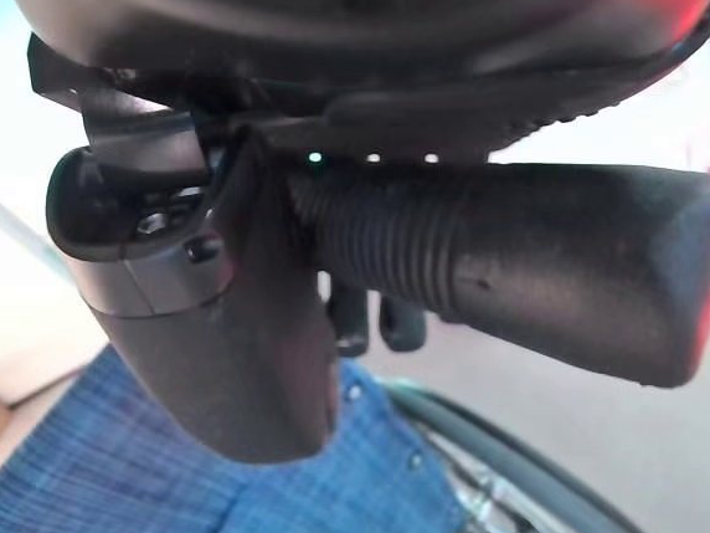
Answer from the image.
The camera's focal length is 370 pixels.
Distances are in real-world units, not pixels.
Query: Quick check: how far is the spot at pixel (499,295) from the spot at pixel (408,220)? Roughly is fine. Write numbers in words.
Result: Two centimetres
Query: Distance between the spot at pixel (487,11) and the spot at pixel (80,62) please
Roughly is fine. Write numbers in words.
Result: Six centimetres
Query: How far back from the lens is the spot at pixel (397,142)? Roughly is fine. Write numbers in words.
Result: Seven centimetres
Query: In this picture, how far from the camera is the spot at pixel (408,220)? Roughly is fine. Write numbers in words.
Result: Seven centimetres
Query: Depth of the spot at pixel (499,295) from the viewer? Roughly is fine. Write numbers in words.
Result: Six centimetres
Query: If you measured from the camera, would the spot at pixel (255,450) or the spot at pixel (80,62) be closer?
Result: The spot at pixel (80,62)
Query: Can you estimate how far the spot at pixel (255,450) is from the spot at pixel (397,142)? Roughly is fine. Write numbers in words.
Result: Seven centimetres
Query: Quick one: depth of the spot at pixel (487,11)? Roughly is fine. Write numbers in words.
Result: Five centimetres
